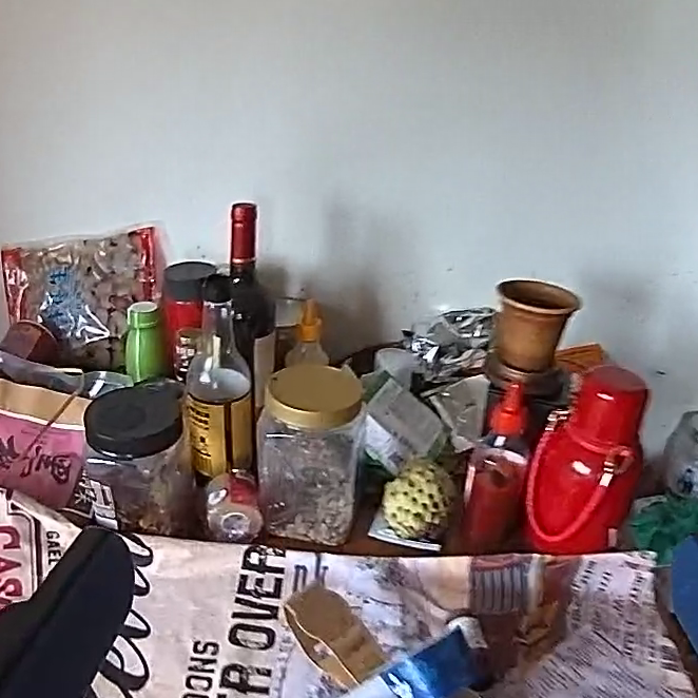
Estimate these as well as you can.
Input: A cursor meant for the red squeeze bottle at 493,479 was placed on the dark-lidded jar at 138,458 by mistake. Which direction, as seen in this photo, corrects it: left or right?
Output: Right.
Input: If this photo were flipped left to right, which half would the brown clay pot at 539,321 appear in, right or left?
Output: Left.
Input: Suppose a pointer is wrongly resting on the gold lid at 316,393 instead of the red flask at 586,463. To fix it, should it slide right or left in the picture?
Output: Right.
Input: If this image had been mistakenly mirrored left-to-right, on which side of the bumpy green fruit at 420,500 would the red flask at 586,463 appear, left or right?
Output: Left.
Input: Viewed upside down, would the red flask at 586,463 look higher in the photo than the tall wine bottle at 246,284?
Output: Yes.
